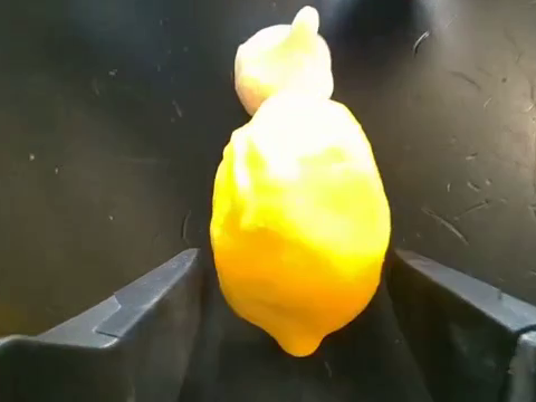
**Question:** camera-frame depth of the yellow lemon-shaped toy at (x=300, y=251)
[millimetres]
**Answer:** About 80 mm from the camera.

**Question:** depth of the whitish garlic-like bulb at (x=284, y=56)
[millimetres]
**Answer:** About 119 mm from the camera.

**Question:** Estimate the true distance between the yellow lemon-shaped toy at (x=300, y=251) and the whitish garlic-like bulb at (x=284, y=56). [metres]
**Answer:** About 0.070 m apart.

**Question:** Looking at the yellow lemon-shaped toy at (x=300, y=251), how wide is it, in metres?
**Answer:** Close to 0.045 m.

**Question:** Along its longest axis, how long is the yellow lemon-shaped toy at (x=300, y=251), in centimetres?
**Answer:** I'd guess 6.8 cm.

